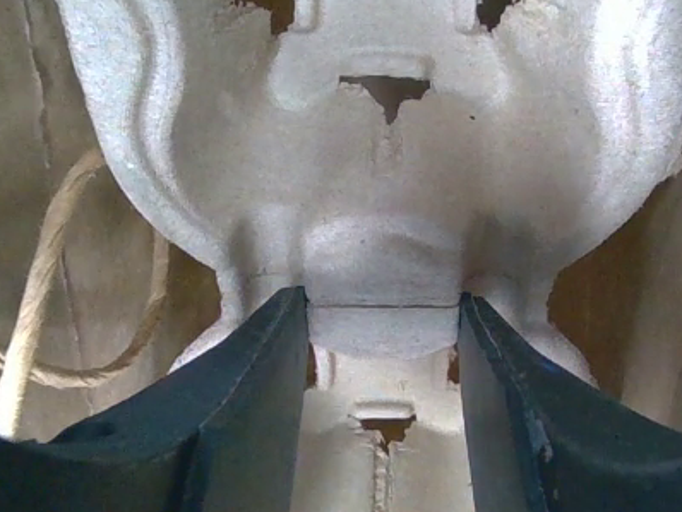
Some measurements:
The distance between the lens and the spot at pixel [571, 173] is 4.8 inches.
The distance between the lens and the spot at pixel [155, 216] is 5.0 inches.
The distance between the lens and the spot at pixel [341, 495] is 6.9 inches.
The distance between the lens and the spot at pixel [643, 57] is 4.1 inches.
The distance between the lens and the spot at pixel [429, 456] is 6.8 inches.
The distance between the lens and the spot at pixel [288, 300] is 5.3 inches.
